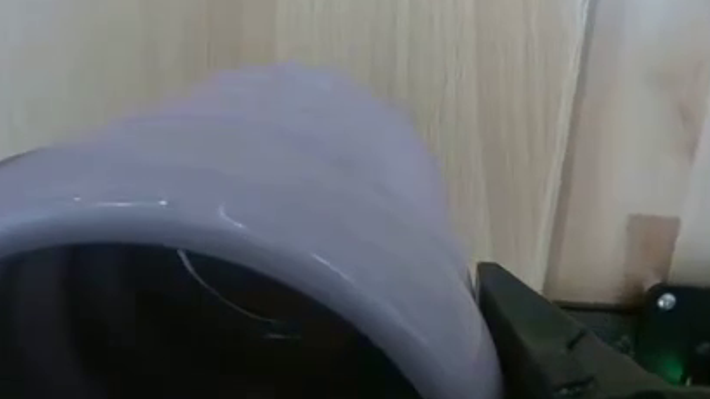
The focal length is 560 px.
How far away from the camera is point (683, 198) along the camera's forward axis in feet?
1.03

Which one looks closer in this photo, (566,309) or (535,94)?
(535,94)

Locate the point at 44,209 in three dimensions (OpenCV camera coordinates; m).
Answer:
(-0.036, 0.001, 0.068)

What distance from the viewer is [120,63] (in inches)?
6.74

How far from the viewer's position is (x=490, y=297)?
88mm

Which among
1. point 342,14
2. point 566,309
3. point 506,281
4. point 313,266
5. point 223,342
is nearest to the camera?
point 313,266

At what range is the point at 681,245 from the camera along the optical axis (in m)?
0.32

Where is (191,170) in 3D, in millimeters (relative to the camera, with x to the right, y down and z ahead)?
(-20, -4, 72)

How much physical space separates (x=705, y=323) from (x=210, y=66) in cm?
30.1

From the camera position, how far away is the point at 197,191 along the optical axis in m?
0.07

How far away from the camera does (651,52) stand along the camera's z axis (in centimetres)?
29.2

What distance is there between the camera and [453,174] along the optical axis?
0.17 m

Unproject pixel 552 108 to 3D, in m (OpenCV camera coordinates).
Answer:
(0.059, -0.027, 0.162)

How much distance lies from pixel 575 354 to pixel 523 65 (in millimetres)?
112

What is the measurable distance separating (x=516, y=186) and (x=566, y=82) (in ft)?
0.11

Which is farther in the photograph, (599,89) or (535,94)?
(599,89)

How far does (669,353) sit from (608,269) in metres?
0.06

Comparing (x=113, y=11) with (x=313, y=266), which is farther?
(x=113, y=11)

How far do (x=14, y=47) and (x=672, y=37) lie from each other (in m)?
0.30

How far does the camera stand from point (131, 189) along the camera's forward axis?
0.07 metres

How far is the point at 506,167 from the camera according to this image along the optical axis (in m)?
0.17

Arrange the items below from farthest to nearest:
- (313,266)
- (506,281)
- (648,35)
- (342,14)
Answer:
(648,35), (342,14), (506,281), (313,266)

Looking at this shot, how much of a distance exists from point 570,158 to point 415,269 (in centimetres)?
26.5
